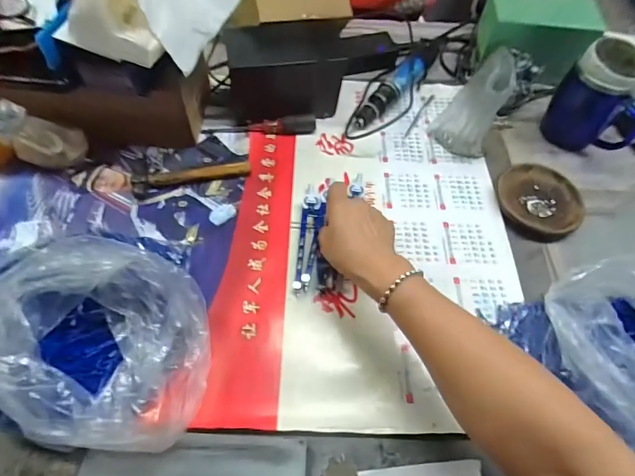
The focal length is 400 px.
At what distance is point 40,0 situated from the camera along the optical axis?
1.498 feet

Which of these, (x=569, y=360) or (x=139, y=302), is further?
(x=139, y=302)

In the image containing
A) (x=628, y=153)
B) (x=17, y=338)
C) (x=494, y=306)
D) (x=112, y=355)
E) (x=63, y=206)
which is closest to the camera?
(x=17, y=338)

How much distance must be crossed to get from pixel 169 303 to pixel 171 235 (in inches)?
4.43

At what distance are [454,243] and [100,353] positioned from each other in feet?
1.38

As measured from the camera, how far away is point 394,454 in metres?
0.38

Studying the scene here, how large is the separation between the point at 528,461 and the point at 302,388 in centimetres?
20.7

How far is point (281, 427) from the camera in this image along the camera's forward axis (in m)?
0.38

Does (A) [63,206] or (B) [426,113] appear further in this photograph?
(B) [426,113]

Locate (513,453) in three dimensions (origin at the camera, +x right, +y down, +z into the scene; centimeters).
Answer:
(13.6, 15.0, 28.0)

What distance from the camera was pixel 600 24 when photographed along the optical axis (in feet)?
2.02

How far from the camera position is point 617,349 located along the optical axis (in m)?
0.35

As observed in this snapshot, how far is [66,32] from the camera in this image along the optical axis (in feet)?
1.40

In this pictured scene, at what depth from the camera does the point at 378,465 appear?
37.2 cm

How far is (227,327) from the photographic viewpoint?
17.31 inches

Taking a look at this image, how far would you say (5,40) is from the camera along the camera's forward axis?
1.458ft

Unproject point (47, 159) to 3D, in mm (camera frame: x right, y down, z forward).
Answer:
(-350, -102, 522)

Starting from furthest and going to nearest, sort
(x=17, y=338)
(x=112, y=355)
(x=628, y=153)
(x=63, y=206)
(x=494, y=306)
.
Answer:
(x=628, y=153) > (x=63, y=206) > (x=494, y=306) > (x=112, y=355) > (x=17, y=338)

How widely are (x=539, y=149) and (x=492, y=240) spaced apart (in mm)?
203

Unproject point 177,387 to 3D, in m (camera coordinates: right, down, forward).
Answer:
(-0.125, 0.133, 0.358)

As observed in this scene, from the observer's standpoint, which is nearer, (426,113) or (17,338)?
(17,338)

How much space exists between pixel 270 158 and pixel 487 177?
0.31 m

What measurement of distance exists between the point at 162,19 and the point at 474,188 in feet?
1.44
